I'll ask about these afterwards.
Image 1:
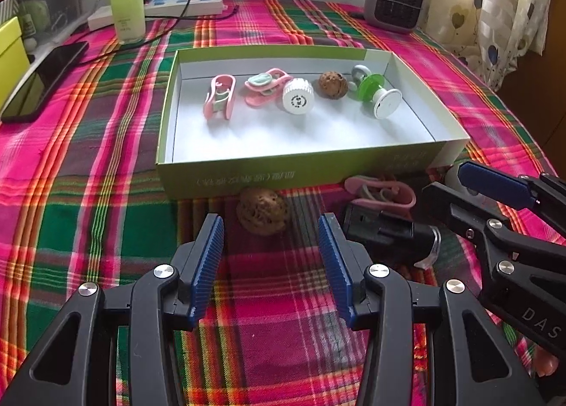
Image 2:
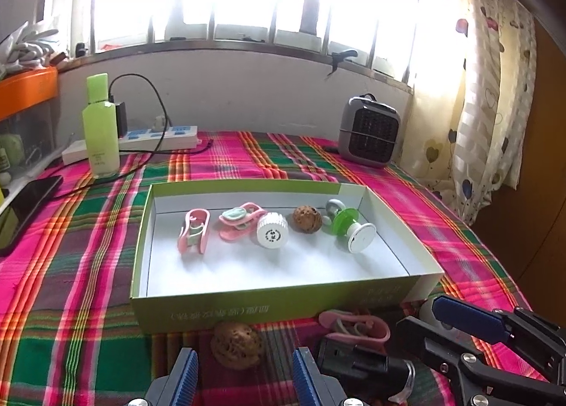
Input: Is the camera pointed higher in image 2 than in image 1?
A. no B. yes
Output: B
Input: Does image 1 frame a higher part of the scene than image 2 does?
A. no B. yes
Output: A
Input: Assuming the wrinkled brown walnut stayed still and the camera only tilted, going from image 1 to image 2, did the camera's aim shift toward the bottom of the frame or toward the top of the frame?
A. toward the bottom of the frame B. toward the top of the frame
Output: B
